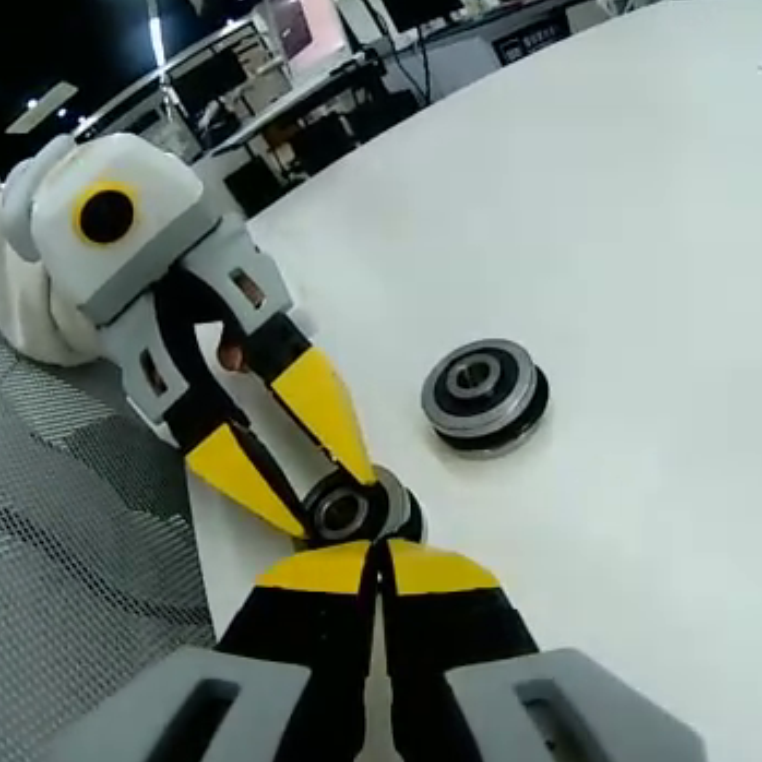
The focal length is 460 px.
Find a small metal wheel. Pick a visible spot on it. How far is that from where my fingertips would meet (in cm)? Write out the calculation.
Where the fingertips would meet: pixel (376, 536), depth ≈ 12.5 cm
Small metal wheel: pixel (485, 394), depth ≈ 14.8 cm
Forward = object depth - fingertip depth = 14.8 - 12.5 = 2.3 cm
Right of the fingertips ≈ 3.7 cm
Down from the fingertips ≈ -3.9 cm
Total distance = sqrt(forward^2 + right^2 + down^2) = sqrt(2.3^2 + 3.7^2 + (-3.9)^2) = 5.8 cm
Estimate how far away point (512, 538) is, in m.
0.124
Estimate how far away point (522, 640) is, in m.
0.061
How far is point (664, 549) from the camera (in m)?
0.095
